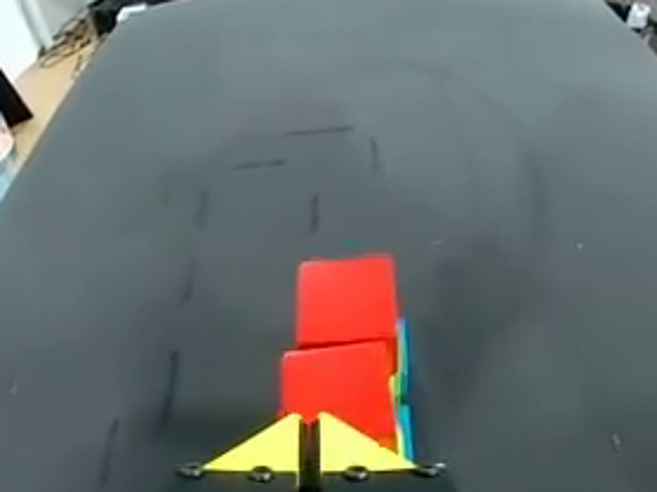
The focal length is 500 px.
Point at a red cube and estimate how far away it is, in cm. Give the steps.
Pixel: (328, 380)
Edge pixels: (281, 397), (389, 397)
Span in the image = 389 - 281 = 108 px
True span ~ 3.0 cm
Distance = focal length * true span / span in the image = 500 * 3.0 / 108 = 13.9 cm
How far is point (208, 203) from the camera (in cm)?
36.5
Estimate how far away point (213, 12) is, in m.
0.61
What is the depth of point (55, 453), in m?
0.25
